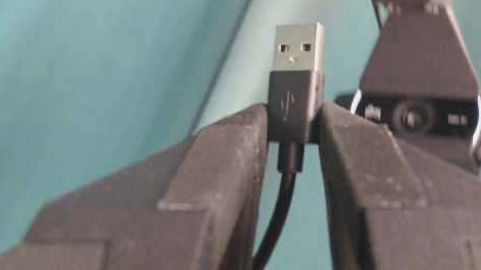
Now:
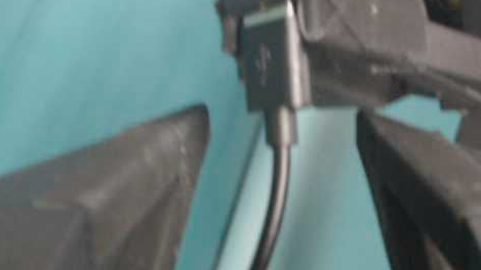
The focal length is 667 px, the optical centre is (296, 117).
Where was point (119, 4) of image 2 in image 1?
[92, 9]
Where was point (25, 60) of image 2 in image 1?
out of view
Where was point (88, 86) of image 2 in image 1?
[53, 79]
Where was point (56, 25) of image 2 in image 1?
[32, 14]
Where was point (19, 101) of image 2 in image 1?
out of view
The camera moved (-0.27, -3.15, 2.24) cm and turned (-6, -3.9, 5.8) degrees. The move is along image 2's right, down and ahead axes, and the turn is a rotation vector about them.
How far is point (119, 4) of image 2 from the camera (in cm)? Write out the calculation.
Match in image 1: (92, 9)
Lens distortion: small
Corrected for the turn = (92, 9) rotated by (6, 3.9, -5.8) degrees = (124, -42)
Disparity in y = -42 - 4 = -46 px
Pixels from centre = -42 - 117 = -159 px
Depth = (focal length * move down - pixels from centre * move ahead) / disparity = (667 * (-3.15) - (-159) * 2.24) / (-46) = (-2101.05 - (-356.16)) / (-46) = -1744.89 / (-46) = 37.9 cm
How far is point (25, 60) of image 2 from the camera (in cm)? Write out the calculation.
Match in image 1: out of view, so can't triangulate
Estimated depth ≈ 30.9 cm
